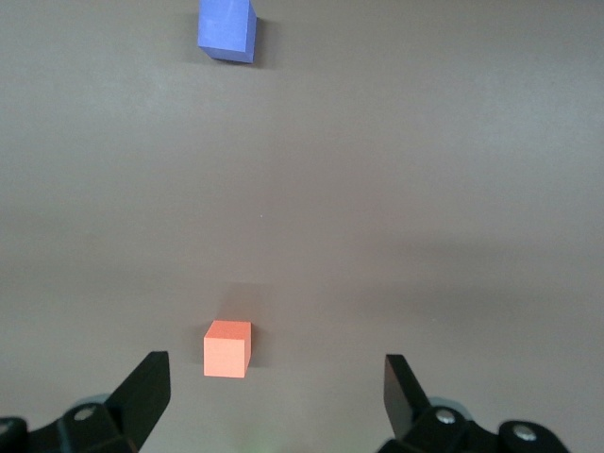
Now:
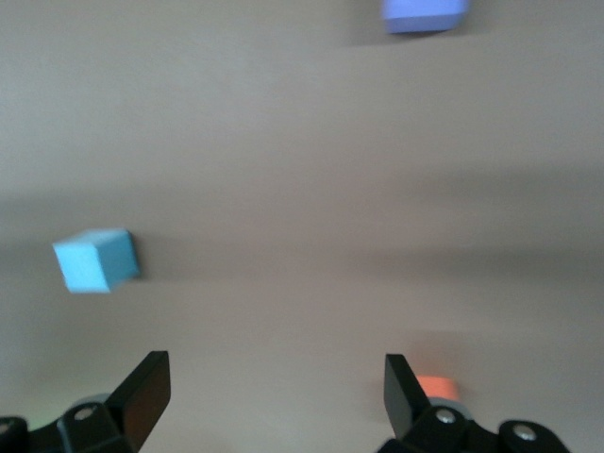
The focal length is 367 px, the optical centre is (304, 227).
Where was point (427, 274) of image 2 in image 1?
[234, 236]
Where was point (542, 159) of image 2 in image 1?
[309, 158]
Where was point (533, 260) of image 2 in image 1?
[305, 230]
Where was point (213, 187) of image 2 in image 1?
[70, 152]
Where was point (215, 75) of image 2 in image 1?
[80, 63]
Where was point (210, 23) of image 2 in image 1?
[80, 23]
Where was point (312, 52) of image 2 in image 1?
[158, 60]
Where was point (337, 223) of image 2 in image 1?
[169, 190]
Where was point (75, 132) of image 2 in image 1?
out of view
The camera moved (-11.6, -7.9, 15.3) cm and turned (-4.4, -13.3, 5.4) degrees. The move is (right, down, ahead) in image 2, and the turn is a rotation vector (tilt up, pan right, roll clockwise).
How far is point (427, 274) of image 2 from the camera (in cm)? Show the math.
In image 1: (234, 236)
Lens distortion: small
Without the rotation = (234, 236) rotated by (4.4, 13.3, -5.4) degrees = (320, 210)
Parallax in x = 320 - 427 = -107 px
Pixels from centre = 320 - 304 = 16 px
Depth = (focal length * move right - pixels from centre * move ahead) / parallax = (367 * (-11.6) - 16 * 15.3) / (-107) = (-4257.2 - 244.8) / (-107) = -4502 / (-107) = 42.1 cm
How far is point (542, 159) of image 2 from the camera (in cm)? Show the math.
In image 1: (309, 158)
Lens distortion: small
Without the rotation = (309, 158) rotated by (4.4, 13.3, -5.4) degrees = (389, 121)
Parallax in x = 389 - 542 = -153 px
Pixels from centre = 389 - 304 = 85 px
Depth = (focal length * move right - pixels from centre * move ahead) / parallax = (367 * (-11.6) - 85 * 15.3) / (-153) = (-4257.2 - 1300.5) / (-153) = -5557.7 / (-153) = 36.3 cm
